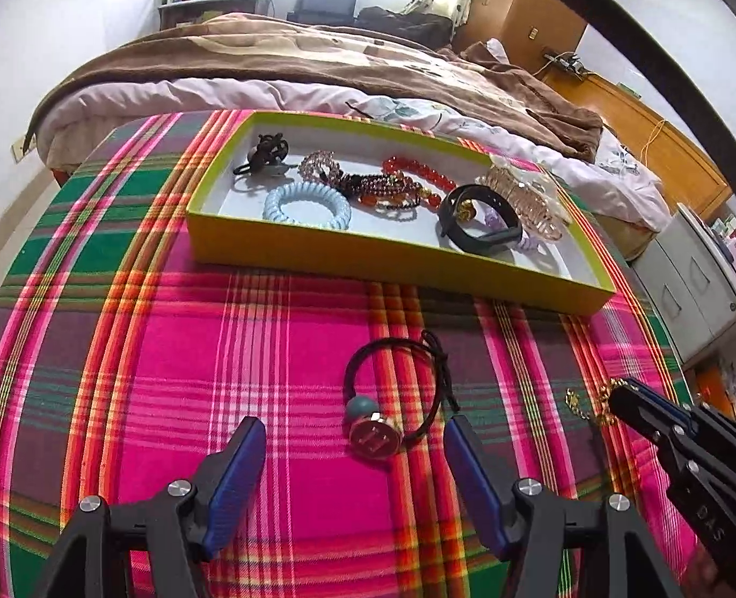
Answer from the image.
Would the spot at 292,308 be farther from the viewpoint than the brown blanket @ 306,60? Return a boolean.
False
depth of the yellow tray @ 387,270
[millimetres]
About 174 mm.
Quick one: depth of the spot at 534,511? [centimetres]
About 6.0 cm.
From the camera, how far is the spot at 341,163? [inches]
About 10.0 in.
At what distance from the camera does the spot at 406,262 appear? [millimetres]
About 168 mm.
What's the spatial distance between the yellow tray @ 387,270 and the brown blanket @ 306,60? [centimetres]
About 79.0 cm.
